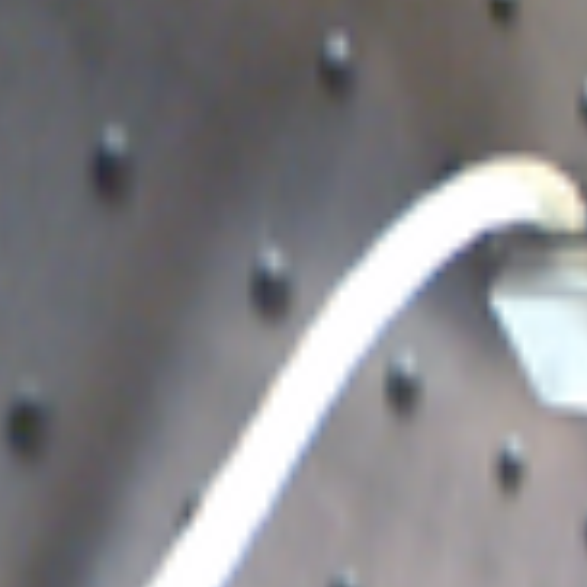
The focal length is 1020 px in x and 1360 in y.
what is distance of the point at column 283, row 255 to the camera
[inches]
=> Roughly 5.2 in
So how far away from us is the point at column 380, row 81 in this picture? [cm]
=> Roughly 14.0 cm
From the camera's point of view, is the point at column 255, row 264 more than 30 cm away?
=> Nope
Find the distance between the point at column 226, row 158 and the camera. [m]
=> Roughly 0.126 m
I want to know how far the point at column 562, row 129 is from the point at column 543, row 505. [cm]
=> Roughly 4.6 cm
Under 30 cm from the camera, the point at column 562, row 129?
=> Yep
